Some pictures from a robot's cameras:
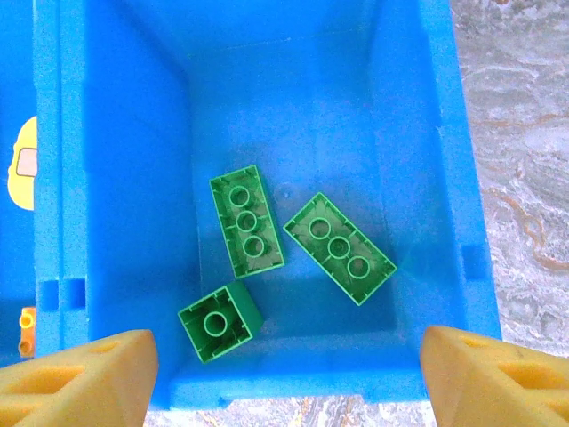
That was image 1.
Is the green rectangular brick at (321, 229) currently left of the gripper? No
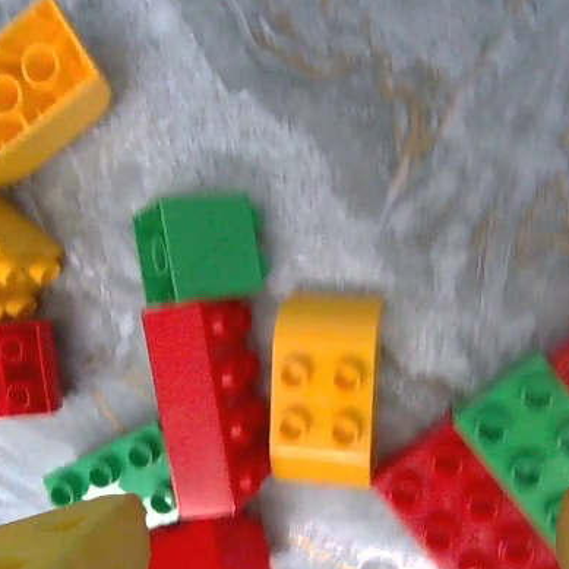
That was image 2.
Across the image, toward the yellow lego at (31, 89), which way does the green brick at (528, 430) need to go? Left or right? left
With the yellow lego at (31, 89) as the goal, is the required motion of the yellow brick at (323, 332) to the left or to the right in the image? left
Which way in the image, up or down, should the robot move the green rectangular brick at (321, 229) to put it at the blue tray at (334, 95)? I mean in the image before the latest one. up
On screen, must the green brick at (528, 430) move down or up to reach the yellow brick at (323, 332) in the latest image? up
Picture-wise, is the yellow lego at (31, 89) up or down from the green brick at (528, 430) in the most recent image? up
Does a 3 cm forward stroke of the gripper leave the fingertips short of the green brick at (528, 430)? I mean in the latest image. Yes
